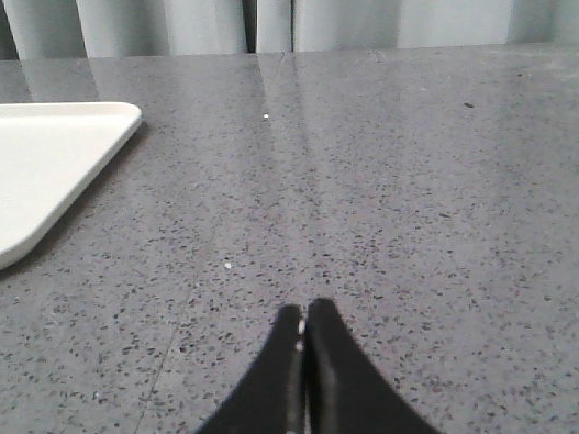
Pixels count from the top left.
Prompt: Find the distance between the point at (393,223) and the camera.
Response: About 28.4 cm.

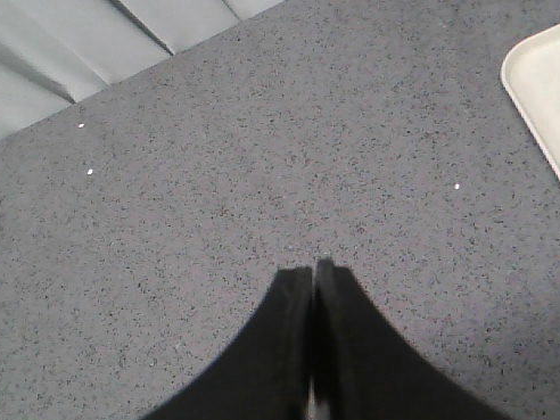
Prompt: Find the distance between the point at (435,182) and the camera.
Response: About 43.1 cm.

